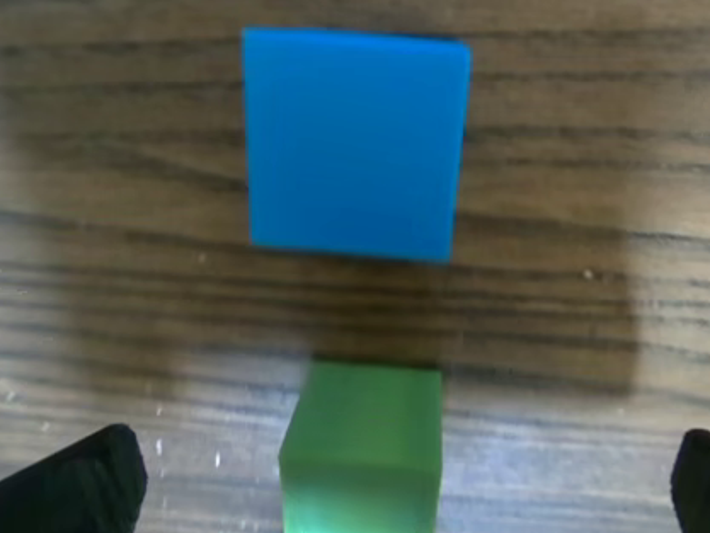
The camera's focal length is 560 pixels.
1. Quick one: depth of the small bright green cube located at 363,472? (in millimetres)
The range from the camera to the small bright green cube located at 363,472 is 89 mm.
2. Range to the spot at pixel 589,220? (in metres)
Looking through the camera, the spot at pixel 589,220 is about 0.097 m away.
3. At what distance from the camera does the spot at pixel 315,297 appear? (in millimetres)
Along the camera's viewing axis, the spot at pixel 315,297 is 108 mm out.
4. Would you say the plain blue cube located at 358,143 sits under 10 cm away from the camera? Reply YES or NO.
YES.
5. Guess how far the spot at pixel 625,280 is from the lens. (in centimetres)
The depth of the spot at pixel 625,280 is 10.0 cm.
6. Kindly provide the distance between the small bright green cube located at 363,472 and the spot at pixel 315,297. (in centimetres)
The spot at pixel 315,297 lies at a distance from the small bright green cube located at 363,472 of about 3.5 cm.
